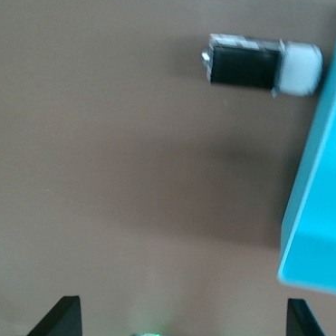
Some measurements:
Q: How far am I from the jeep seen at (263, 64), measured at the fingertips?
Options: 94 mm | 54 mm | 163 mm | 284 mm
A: 284 mm
